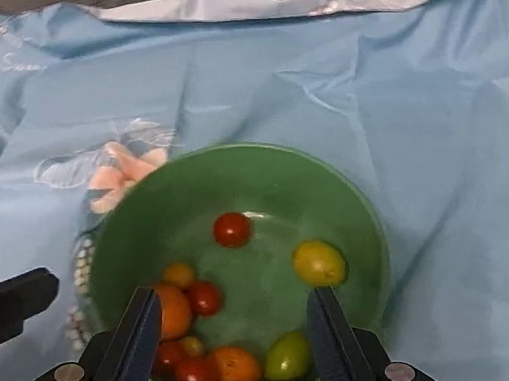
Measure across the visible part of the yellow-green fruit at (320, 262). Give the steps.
Actual span ~ 4.3 cm
Opposite edges: (292, 264), (346, 262)
Span in the image = sqrt((346 - 292)**2 + (264 - 262)**2) = 54 px
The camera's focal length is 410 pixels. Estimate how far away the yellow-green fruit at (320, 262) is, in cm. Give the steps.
Distance from the camera = focal length * actual span / span in the image = 410 * 4.3 / 54 = 32.6 cm
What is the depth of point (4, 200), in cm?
41.3
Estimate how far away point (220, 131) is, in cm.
42.9
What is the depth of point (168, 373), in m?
0.247
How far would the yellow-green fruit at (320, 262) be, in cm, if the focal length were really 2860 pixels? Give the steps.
Distance from the camera = focal length * actual span / span in the image = 2860 * 4.3 / 54 = 227.7 cm
